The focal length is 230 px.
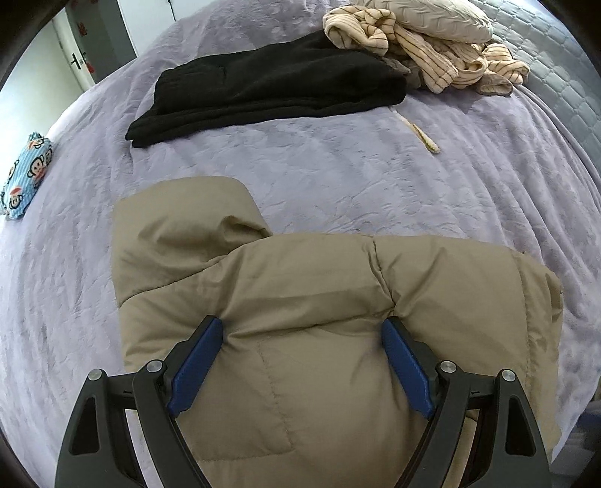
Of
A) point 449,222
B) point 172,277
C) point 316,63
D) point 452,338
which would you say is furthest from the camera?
point 316,63

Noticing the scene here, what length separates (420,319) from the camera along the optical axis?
10.7 centimetres

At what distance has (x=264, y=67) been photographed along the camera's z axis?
296mm

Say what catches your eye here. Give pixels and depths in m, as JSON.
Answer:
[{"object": "purple bed cover", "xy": [338, 180], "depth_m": 0.238}, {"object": "folded black garment", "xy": [262, 89], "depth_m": 0.281}, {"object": "tan puffy jacket", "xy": [338, 319], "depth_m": 0.117}]

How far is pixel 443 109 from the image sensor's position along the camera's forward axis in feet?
1.019

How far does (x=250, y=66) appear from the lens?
11.66 inches

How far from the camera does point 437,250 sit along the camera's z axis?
0.371 ft

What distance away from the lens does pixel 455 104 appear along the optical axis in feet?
1.067

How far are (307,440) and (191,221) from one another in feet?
0.453

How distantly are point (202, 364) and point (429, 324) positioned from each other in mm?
113

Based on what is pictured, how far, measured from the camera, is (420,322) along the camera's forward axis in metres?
0.107

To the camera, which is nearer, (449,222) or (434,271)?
(434,271)

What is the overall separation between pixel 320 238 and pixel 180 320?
9.3cm

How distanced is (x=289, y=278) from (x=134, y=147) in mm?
391

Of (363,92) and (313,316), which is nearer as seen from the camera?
(313,316)

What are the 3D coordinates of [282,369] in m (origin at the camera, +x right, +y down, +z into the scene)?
(-0.010, 0.058, 0.107)

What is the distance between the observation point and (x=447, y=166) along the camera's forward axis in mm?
242

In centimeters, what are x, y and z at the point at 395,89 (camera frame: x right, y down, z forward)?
(15.1, -26.7, 27.7)
